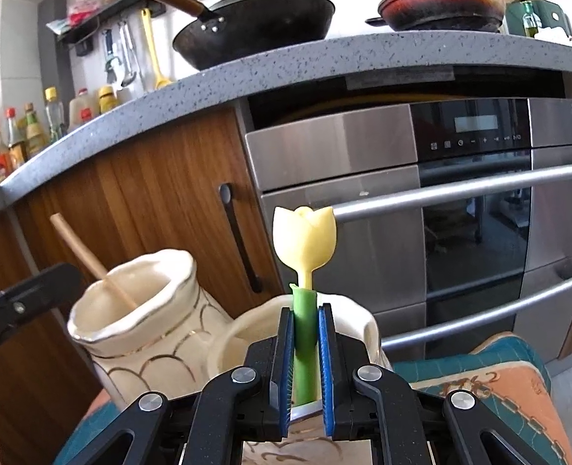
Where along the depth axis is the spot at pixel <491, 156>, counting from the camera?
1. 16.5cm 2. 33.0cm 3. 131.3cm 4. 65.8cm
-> 2
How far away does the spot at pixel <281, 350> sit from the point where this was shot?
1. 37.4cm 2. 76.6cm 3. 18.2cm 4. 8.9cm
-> 4
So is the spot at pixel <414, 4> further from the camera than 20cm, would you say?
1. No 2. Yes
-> 2
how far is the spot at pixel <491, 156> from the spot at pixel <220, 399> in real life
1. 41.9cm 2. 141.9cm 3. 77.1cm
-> 1
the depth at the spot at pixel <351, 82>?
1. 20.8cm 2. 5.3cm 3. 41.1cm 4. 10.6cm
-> 3
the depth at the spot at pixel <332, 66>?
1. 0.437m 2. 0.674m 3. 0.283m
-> 3
